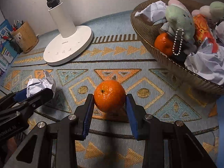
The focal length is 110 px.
[INFO] the orange mandarin near (x=109, y=97) camera range (metres): 0.108
[INFO] required jaw opening for the orange mandarin near (x=109, y=97) (metres): 0.036
[INFO] camera-to-paper ball near (x=40, y=83) distance (metres): 0.141
